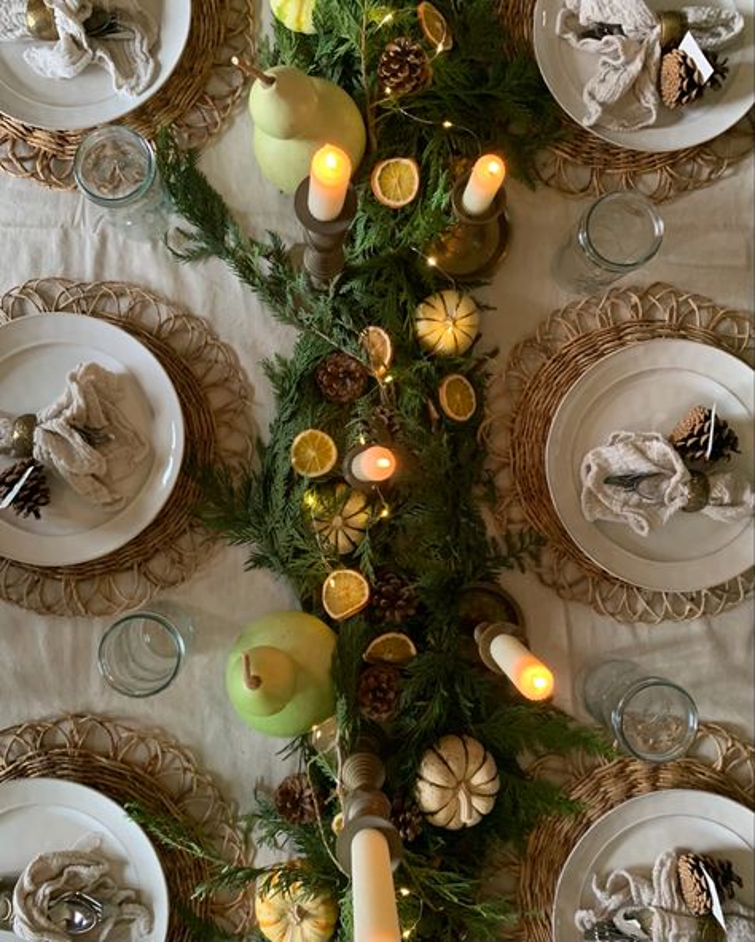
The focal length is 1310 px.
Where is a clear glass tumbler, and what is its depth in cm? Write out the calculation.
Location: (641, 710)
Opposite edges: (586, 673), (690, 745)
Size in pixels = √((690 - 586)² + (745 - 673)²) = 126 px
Actual size ≈ 12.8 cm
Distance from the camera = focal length × actual size / size in pixels = 1310 × 12.8 / 126 = 133.1 cm
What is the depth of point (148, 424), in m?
1.307
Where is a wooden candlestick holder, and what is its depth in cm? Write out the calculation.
Location: (324, 236)
Opposite edges: (308, 177), (324, 284)
Size in pixels = √((324 - 308)² + (284 - 177)²) = 108 px
Actual size ≈ 10.1 cm
Distance from the camera = focal length × actual size / size in pixels = 1310 × 10.1 / 108 = 122.5 cm
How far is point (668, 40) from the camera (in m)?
1.355
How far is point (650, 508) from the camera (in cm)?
133.7
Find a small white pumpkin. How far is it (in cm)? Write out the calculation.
Location: (456, 782)
Opposite edges: (449, 829), (464, 735)
Size in pixels = √((464 - 449)² + (829 - 735)²) = 95 px
Actual size ≈ 8.9 cm
Distance from the camera = focal length × actual size / size in pixels = 1310 × 8.9 / 95 = 122.7 cm
